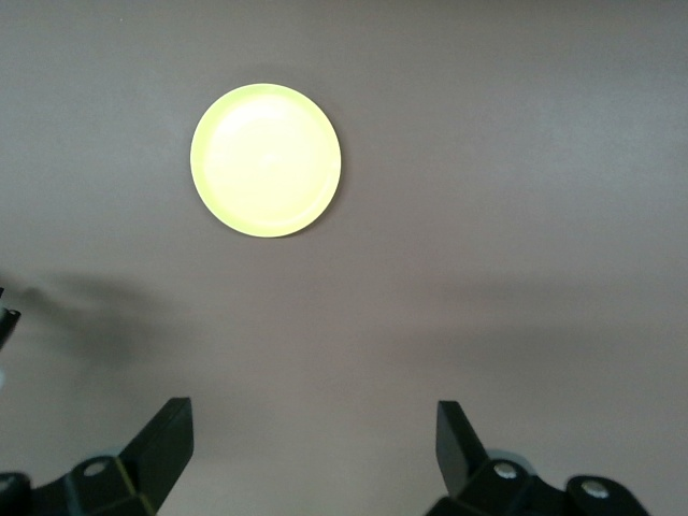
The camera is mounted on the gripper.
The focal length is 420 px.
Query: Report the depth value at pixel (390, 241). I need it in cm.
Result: Somewhere near 54.1 cm.
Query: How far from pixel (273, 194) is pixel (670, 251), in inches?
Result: Straight line: 20.6 in.
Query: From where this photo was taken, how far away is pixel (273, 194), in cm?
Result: Estimated at 52.4 cm.
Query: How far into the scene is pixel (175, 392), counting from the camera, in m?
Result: I'd say 0.575 m.
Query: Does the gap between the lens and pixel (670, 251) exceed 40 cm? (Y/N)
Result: Y.
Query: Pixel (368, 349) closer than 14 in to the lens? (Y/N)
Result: N.
